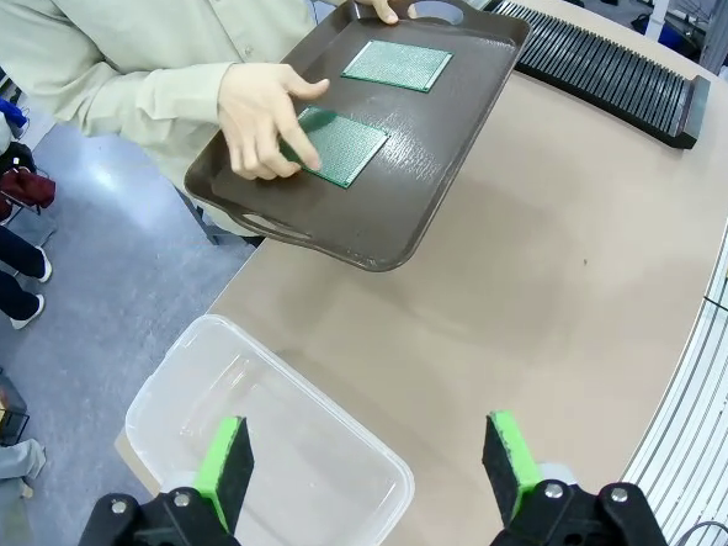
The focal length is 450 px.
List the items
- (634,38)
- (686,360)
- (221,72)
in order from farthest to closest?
(634,38)
(686,360)
(221,72)

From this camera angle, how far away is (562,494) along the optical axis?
0.295ft

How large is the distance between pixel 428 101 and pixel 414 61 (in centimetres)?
8.1

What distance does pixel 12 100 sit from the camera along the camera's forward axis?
2652mm

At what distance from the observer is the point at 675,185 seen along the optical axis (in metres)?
0.569

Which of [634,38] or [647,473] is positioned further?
[634,38]

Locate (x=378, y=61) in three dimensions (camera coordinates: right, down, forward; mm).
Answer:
(18, -269, 522)

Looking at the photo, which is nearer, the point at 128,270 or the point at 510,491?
the point at 510,491

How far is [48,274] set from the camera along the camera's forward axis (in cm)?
181.8

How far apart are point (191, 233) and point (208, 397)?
4.343 feet

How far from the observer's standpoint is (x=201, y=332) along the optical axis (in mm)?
515

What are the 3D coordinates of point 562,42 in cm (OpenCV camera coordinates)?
(36.6, -43.1, 69.3)

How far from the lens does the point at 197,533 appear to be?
0.272 feet

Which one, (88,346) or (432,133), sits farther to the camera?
(88,346)

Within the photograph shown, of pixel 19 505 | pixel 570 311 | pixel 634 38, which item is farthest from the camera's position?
pixel 19 505

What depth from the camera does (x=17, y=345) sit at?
5.668 feet

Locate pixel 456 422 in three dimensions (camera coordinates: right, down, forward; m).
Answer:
(0.112, 0.180, 0.509)

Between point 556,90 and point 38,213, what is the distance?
253.0 centimetres

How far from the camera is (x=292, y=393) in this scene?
558mm

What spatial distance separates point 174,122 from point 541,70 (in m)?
0.586

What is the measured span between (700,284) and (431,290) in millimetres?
399

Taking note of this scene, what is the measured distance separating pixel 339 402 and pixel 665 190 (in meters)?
0.578

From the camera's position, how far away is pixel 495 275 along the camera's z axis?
57.1 centimetres
